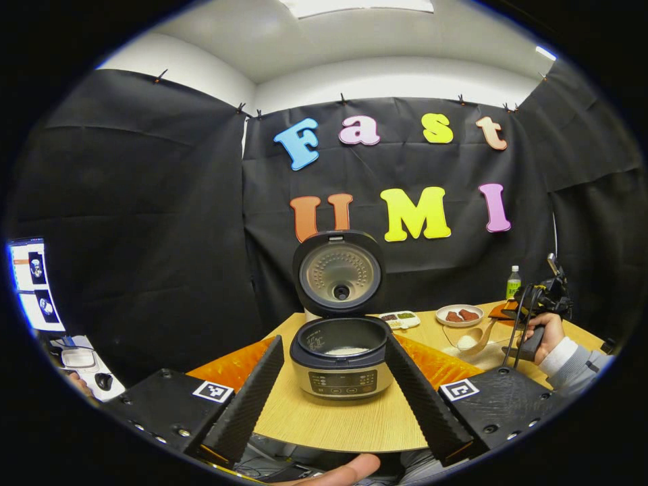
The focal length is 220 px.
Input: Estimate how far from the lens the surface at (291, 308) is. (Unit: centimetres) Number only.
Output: 104.5
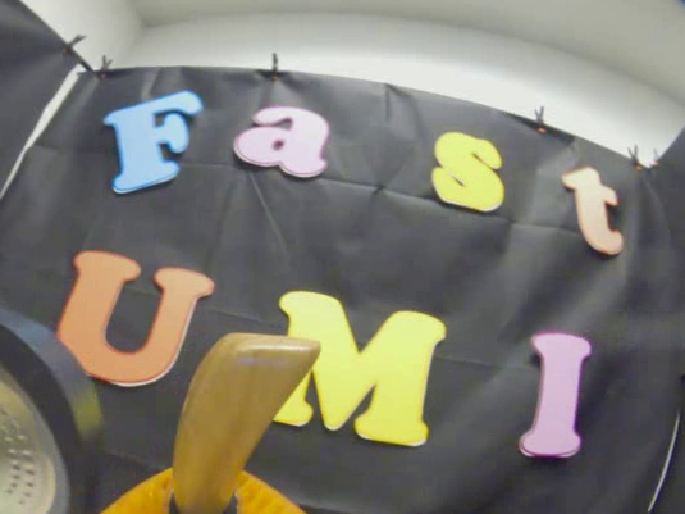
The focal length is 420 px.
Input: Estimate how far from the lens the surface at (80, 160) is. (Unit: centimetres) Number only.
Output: 80.5
